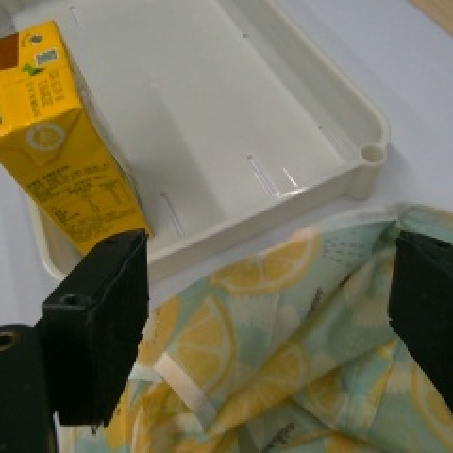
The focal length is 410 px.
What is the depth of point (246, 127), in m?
0.291
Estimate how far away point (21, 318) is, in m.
0.236
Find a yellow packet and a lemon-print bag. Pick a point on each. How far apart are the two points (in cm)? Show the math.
Yellow packet: pixel (42, 136), depth ≈ 16.5 cm
Lemon-print bag: pixel (276, 370), depth ≈ 16.7 cm
Difference across the image ≈ 13.4 cm
Depth difference = 16.7 − 16.5 = 0.2 cm
Distance = √(difference across the image² + depth difference²) = √(13.4² + 0.2²) = 13.4 cm
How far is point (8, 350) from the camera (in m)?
0.063
